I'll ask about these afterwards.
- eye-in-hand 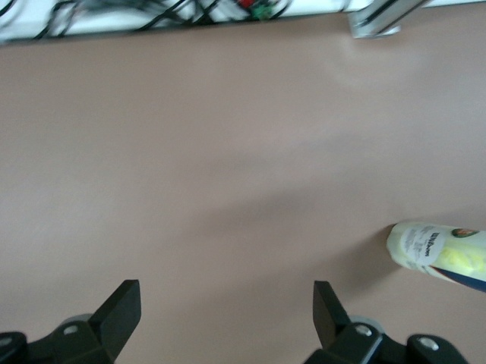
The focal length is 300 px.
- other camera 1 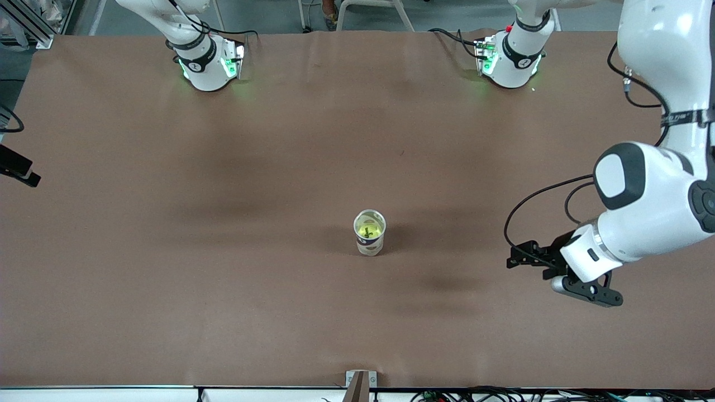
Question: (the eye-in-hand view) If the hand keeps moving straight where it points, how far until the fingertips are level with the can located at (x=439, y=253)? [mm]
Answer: Approximately 219 millimetres.

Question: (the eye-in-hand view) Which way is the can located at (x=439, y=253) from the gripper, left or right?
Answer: right

